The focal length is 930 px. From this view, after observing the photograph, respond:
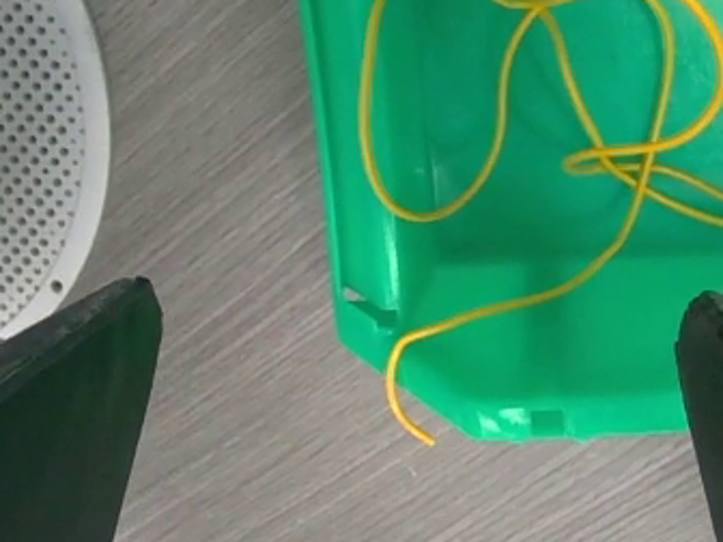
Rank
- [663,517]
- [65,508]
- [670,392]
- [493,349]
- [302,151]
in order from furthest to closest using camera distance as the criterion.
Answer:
[663,517] → [302,151] → [493,349] → [670,392] → [65,508]

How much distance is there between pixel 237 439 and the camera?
312mm

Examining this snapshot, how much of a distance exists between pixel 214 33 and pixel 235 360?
103mm

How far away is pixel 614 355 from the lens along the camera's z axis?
0.213 m

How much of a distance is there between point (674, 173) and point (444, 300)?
0.240 feet

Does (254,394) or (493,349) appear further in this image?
(254,394)

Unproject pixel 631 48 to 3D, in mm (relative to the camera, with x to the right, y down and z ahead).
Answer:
(73, -60, 242)

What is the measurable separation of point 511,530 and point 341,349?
0.082 m

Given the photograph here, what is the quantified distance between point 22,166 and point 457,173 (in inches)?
5.21

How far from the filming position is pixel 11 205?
29.3 cm

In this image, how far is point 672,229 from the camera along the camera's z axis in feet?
0.845

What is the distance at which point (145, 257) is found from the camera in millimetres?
294

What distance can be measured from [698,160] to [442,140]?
71mm

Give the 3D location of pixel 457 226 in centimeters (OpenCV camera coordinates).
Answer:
(2.8, -1.3, 26.9)

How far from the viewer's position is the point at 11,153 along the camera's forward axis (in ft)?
0.944

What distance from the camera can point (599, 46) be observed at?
0.799 ft

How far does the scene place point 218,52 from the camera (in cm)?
26.6

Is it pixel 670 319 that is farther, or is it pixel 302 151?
pixel 302 151

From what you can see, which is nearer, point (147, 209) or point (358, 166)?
point (358, 166)

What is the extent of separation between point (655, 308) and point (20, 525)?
169mm

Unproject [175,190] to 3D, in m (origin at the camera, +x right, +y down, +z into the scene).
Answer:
(-0.055, -0.025, 0.284)

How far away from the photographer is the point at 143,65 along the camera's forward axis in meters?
0.272

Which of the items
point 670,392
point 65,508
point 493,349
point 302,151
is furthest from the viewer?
point 302,151
